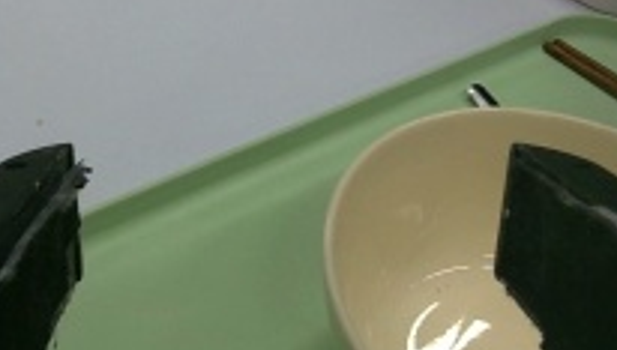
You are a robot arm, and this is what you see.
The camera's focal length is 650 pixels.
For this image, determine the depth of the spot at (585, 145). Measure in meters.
0.210 m
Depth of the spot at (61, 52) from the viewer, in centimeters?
31.6 cm
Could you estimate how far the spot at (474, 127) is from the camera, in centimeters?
20.7 cm
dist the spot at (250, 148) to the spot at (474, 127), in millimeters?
96 mm
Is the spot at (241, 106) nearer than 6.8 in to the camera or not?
no
